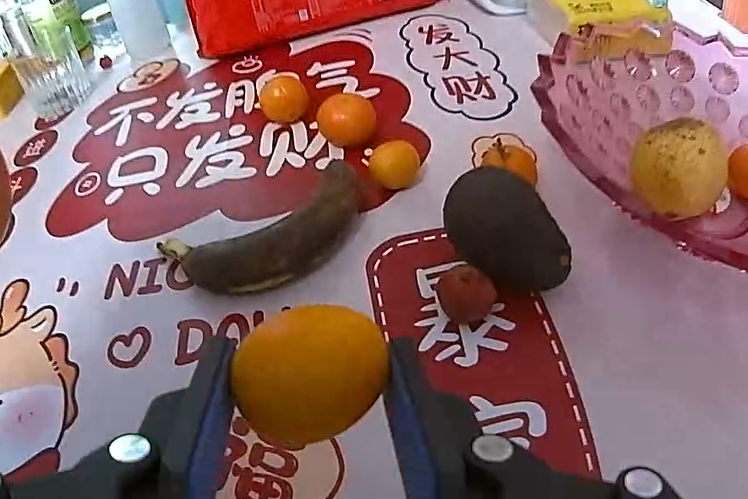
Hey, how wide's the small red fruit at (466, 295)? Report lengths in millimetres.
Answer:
Approximately 33 mm.
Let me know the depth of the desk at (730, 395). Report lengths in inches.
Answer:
Approximately 7.7 in.
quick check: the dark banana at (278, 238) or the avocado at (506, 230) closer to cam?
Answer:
The avocado.
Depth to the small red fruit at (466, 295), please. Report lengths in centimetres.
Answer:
Approximately 25.9 cm.
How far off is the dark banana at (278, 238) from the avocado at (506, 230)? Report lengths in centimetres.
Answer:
Approximately 13.1 cm.
